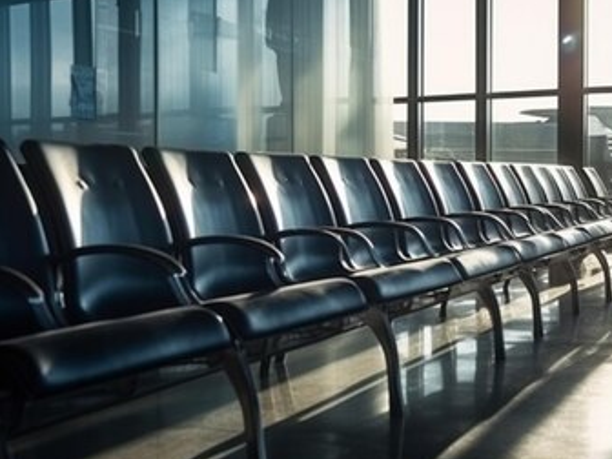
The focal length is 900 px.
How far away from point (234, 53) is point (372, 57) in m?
2.63

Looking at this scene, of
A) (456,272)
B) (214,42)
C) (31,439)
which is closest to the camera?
(31,439)

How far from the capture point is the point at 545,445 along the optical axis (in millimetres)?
2379

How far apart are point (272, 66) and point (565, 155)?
4097mm

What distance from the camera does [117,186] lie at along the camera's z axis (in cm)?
253

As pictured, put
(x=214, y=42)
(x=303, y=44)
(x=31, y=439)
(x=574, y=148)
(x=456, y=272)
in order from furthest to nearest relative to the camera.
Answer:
(x=574, y=148) > (x=303, y=44) > (x=214, y=42) > (x=456, y=272) > (x=31, y=439)

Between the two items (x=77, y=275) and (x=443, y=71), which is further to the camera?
(x=443, y=71)

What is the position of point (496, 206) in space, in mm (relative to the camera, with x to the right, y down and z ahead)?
(1110, -133, 5207)

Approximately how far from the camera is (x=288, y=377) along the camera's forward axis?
3376mm

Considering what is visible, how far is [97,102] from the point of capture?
5885 millimetres

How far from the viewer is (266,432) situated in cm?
258

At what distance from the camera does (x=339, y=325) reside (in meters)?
2.59

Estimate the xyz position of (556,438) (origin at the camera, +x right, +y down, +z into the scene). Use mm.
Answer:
(692, 576, 2448)

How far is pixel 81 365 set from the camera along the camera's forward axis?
5.05 ft

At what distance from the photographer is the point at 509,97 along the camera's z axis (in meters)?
10.6

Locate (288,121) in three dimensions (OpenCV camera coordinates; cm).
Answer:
(-14, -90, 750)

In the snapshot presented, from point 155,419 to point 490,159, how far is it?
839 centimetres

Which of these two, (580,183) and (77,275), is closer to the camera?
(77,275)

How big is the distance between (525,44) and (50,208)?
9116 mm

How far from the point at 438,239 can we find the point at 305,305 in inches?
77.0

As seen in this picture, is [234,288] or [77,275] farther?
[234,288]

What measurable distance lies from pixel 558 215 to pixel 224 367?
390 centimetres

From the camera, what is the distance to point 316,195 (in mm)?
3401
